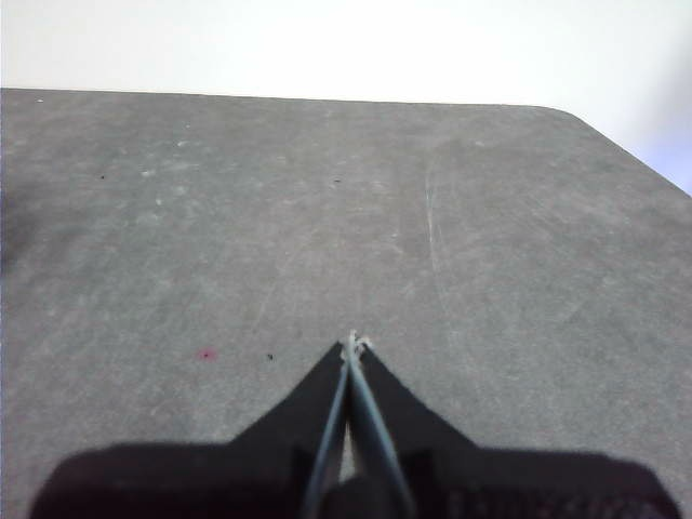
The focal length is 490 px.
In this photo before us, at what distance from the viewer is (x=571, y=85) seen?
748 millimetres

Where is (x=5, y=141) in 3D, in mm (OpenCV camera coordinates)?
(-375, -126, 524)

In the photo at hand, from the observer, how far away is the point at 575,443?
0.847 feet

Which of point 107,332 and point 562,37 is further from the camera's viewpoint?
point 562,37

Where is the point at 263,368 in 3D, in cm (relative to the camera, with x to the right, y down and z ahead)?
(-5.3, 6.4, 28.5)

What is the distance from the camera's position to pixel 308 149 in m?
0.57

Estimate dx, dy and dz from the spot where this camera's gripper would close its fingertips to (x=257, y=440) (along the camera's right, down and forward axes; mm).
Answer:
(-15, 4, -55)

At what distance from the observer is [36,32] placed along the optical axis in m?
0.64

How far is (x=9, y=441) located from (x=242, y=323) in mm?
132

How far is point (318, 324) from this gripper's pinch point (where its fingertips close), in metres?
0.19

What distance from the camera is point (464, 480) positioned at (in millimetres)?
54

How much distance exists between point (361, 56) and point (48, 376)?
0.58 m

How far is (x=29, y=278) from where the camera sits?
0.34 meters

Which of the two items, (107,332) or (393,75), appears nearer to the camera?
(107,332)

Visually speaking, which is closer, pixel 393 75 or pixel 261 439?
pixel 261 439

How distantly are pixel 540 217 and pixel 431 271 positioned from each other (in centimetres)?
15.4

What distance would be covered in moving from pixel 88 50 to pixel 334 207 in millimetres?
461

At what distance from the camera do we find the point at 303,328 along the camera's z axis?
0.32 m

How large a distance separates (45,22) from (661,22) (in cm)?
84.9

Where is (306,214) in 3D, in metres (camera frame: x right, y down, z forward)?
(-0.043, -0.039, 0.440)

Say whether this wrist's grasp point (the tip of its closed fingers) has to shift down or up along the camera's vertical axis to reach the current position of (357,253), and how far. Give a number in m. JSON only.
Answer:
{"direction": "up", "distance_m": 0.029}

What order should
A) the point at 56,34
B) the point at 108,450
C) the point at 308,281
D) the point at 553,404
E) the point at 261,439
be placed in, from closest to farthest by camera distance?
the point at 108,450, the point at 261,439, the point at 553,404, the point at 308,281, the point at 56,34

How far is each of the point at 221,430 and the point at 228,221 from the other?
0.21m

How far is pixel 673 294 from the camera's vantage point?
37.6 centimetres

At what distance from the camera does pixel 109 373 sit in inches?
10.75

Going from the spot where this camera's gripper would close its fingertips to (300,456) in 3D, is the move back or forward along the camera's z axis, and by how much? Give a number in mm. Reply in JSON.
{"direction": "back", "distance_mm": 71}

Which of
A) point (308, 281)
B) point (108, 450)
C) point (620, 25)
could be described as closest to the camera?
point (108, 450)
